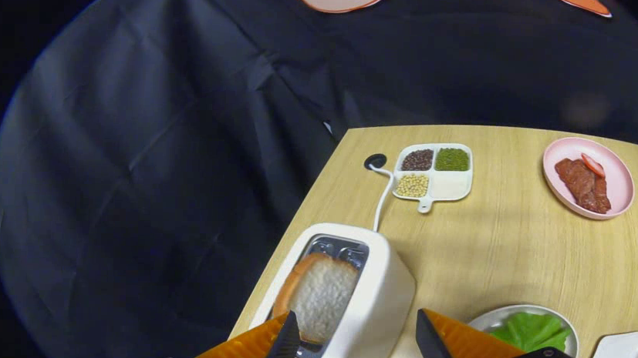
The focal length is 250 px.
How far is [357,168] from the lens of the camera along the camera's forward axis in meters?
0.623

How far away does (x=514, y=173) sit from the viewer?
381 mm

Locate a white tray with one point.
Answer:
(619,355)

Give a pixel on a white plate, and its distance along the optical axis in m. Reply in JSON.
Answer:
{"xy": [501, 314], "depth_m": 0.215}

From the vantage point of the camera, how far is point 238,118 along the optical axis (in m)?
0.878

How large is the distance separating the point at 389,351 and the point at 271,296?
0.187m

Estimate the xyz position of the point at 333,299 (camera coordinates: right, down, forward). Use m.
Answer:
(0.010, 0.121, 0.200)

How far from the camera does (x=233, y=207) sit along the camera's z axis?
35.23 inches

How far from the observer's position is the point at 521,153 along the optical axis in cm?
40.2

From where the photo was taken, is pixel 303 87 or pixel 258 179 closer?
pixel 303 87

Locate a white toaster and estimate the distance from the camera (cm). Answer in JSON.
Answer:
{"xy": [367, 310], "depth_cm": 19.3}

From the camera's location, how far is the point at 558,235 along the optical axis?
253 mm

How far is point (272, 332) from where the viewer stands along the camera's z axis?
4.17 inches

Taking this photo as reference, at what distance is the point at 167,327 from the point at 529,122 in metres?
1.350

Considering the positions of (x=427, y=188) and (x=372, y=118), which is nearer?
(x=427, y=188)

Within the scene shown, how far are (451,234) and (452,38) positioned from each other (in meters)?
0.521

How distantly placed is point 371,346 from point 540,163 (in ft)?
1.586

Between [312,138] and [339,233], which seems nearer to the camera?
[339,233]

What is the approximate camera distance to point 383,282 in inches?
8.34

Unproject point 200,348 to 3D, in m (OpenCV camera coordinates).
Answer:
(-0.508, 0.719, 0.691)
